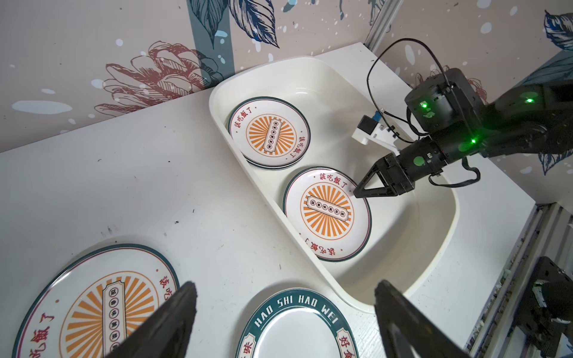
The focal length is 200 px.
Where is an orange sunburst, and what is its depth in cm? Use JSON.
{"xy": [257, 128], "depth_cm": 44.7}
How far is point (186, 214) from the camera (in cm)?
35.7
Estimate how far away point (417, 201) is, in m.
0.442
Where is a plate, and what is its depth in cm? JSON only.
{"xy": [297, 325], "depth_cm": 31.5}
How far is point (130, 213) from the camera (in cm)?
34.0
